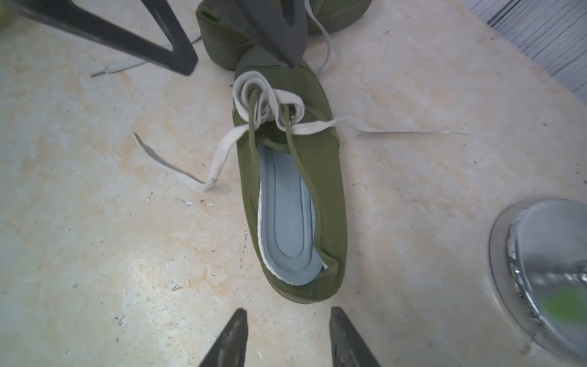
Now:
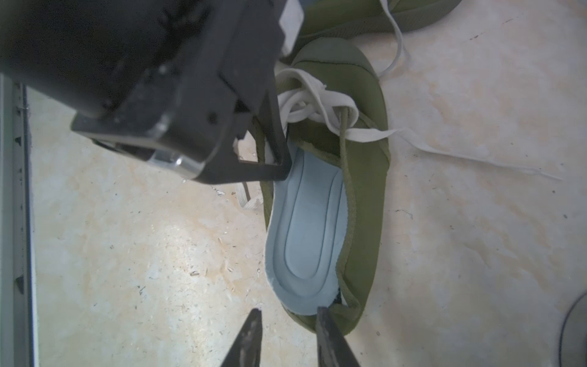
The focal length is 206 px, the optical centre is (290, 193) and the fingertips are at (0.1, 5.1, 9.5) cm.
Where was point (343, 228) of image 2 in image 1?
[313, 209]
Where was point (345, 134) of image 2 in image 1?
[292, 130]
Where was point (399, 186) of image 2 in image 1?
[351, 163]
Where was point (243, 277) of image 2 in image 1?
[228, 278]
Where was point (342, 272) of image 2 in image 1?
[319, 245]
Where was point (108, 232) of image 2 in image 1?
[69, 271]
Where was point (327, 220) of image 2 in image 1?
[303, 204]
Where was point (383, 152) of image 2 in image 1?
[333, 136]
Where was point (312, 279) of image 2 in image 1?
[302, 256]
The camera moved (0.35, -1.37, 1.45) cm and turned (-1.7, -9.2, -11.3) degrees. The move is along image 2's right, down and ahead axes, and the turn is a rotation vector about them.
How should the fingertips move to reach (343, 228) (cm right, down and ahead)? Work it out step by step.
Match in image 1: (313, 209)
Lens distortion: small, but non-square pixels can throw off triangulation
Depth ≈ 15.9 cm
Right of the camera ≈ 4.1 cm
Down from the camera ≈ 2.5 cm
From the fingertips = (right, down, depth) - fingertips = (4.1, 2.5, 15.9) - (0.1, 5.1, 9.5) = (4.0, -2.6, 6.4) cm
Would closing now pinch that exact spot? no
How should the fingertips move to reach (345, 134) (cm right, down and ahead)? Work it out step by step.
Match in image 1: (292, 130)
Lens distortion: small, but non-square pixels can throw off triangulation
Depth ≈ 14.9 cm
Right of the camera ≈ 4.0 cm
Down from the camera ≈ -4.0 cm
From the fingertips = (right, down, depth) - fingertips = (4.0, -4.0, 14.9) - (0.1, 5.1, 9.5) = (3.9, -9.1, 5.4) cm
Would closing now pinch that exact spot? no
